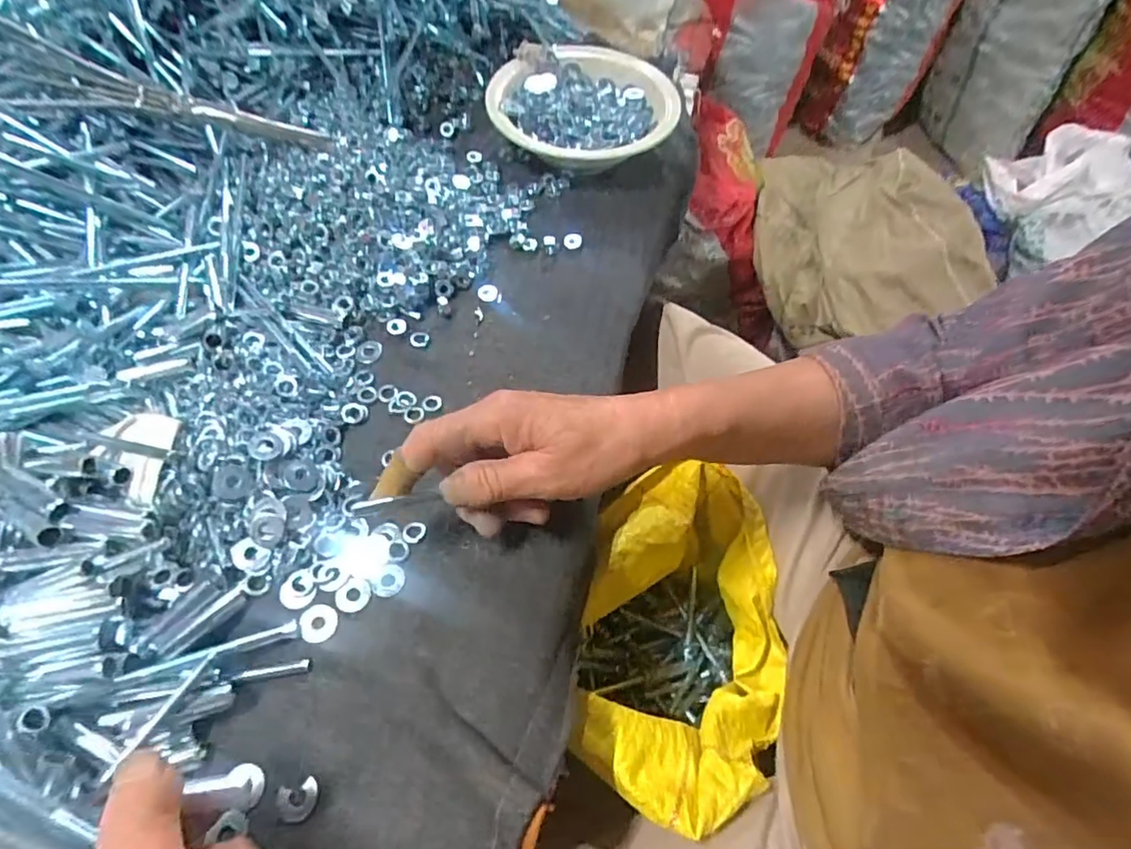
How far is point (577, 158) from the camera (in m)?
0.524
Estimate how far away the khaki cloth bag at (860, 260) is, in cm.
75.9
